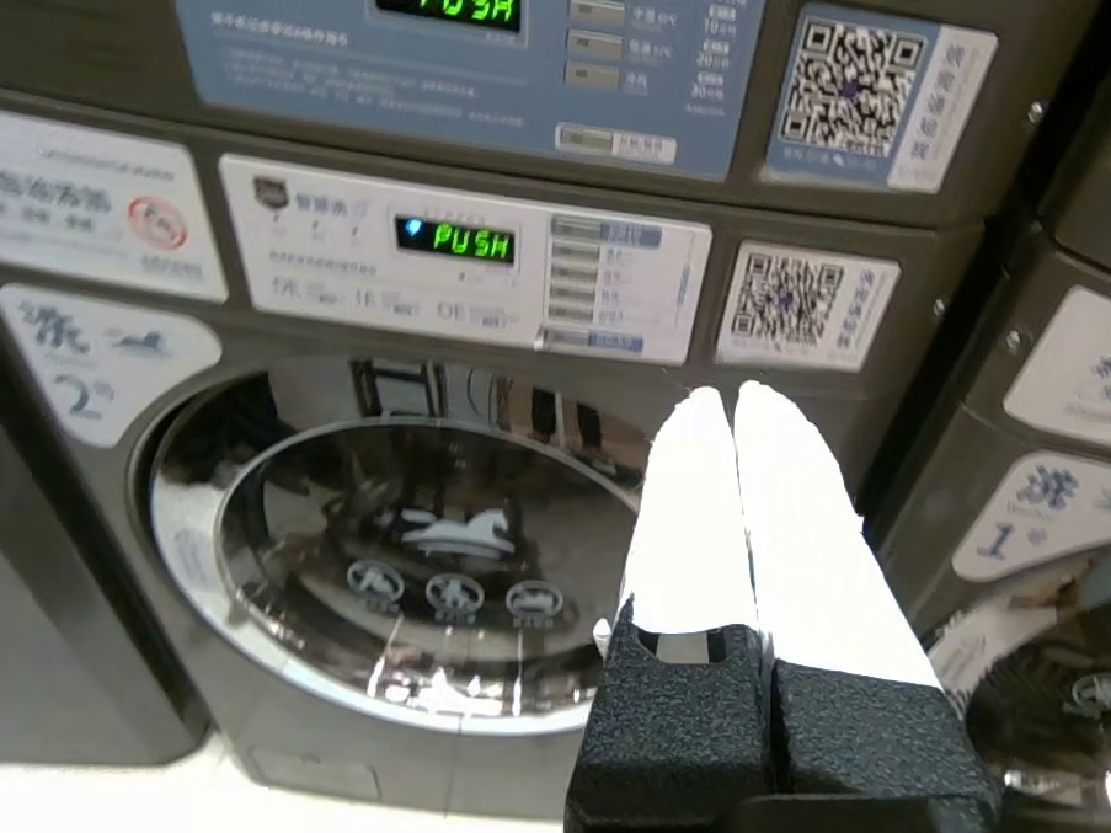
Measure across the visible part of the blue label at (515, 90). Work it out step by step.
True size ≈ 28.2 cm
Opposite edges: (198, 90), (744, 90)
Apparent size = 744 - 198 = 546 px
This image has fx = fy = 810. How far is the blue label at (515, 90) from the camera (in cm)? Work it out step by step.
Distance from the camera = focal length · true size / apparent size = 810 · 28.2 / 546 = 41.8 cm
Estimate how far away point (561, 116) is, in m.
0.42
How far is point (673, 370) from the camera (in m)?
0.54
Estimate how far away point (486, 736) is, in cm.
94.4
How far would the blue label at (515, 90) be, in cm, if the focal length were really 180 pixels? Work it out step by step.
Distance from the camera = focal length · true size / apparent size = 180 · 28.2 / 546 = 9.3 cm
